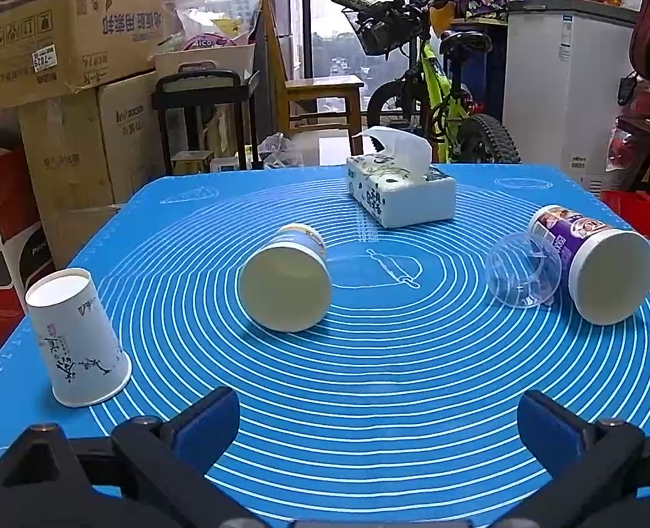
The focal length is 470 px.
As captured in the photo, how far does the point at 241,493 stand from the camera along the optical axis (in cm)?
22.5

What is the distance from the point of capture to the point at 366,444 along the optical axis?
0.827ft

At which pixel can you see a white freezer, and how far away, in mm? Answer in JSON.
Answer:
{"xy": [566, 86], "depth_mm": 1275}

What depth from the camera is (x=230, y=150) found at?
63.31 inches

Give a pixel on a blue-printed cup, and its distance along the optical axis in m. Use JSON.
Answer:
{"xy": [288, 279], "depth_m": 0.333}

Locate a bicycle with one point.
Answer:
[437, 86]

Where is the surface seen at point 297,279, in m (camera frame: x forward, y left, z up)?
(0.333, 0.020, -0.011)

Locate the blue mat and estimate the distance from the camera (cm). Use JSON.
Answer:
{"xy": [381, 375], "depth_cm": 30.3}

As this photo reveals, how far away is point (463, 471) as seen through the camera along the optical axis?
228 mm

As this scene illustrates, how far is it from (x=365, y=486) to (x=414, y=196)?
0.335m

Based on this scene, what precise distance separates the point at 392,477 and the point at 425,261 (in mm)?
247

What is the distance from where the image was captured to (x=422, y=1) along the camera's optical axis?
136.3 cm

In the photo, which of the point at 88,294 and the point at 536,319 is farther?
the point at 536,319

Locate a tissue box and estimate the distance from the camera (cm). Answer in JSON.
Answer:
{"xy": [401, 187], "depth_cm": 48.5}

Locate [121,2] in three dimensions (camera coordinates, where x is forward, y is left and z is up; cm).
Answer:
(77.9, 42.7, 52.6)

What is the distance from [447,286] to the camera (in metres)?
0.395

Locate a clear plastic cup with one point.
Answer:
(525, 271)

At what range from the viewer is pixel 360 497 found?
220 mm

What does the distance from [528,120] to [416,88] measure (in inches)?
18.69

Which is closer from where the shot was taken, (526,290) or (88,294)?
(88,294)

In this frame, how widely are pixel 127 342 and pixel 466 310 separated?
274 mm

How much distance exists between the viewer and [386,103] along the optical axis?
1744 millimetres

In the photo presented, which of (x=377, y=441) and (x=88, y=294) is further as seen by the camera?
(x=88, y=294)
